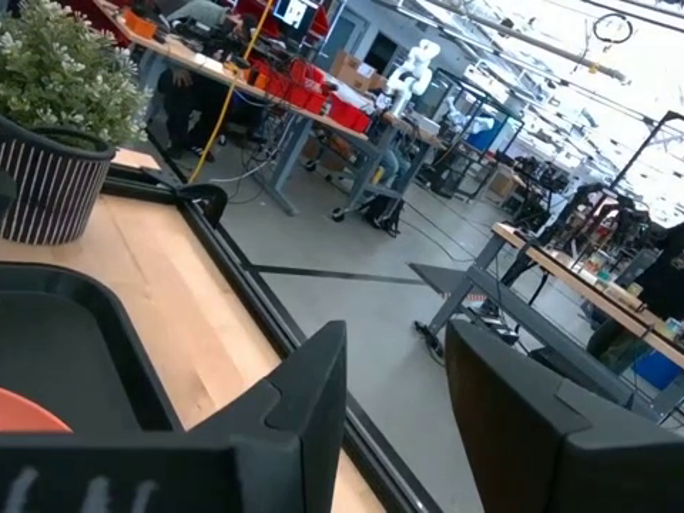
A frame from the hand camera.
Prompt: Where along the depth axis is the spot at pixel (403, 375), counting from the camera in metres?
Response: I'd estimate 2.25 m.

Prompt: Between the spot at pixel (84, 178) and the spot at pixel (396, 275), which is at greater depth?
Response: The spot at pixel (396, 275), it's more distant.

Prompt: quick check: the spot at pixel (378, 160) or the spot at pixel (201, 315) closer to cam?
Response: That would be the spot at pixel (201, 315).

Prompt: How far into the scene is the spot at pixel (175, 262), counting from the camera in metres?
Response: Estimated at 0.59 m.

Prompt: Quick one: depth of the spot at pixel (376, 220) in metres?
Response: Maybe 3.88 m.

